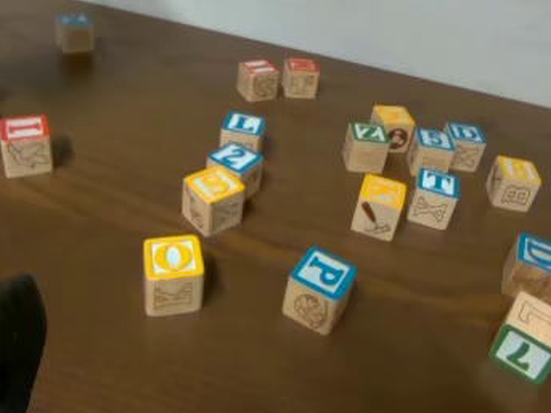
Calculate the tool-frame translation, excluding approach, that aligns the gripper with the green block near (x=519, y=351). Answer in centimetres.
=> 12 cm to the right; 16 cm down.
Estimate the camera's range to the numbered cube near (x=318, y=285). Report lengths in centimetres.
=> Approximately 28 cm.
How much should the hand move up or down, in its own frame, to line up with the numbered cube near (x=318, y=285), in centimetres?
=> 12 cm down.
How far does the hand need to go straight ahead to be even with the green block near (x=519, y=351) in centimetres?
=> Approximately 14 cm.
